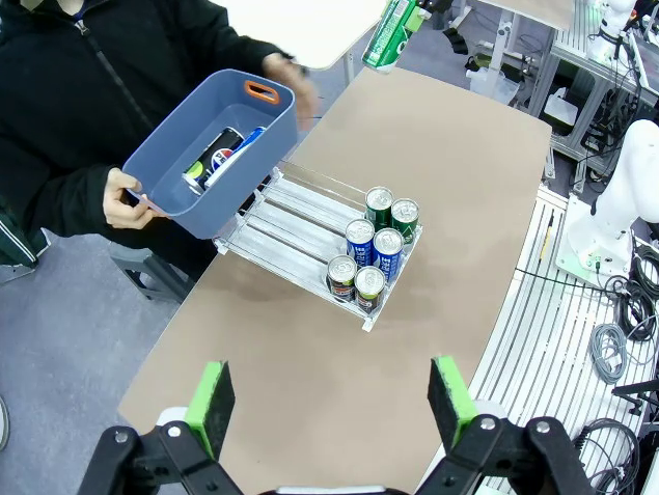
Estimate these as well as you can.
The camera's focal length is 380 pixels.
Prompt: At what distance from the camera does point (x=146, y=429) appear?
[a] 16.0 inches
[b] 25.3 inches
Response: [b]

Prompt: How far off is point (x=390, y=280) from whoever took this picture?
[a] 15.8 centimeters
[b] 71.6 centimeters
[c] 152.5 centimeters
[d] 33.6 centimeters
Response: [b]

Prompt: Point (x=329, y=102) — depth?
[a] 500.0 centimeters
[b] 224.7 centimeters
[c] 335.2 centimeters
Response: [b]

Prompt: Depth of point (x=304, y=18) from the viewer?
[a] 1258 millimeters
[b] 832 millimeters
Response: [a]

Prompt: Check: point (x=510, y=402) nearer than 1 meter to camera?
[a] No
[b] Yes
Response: [b]

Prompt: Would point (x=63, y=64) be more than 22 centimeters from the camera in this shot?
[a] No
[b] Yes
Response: [b]

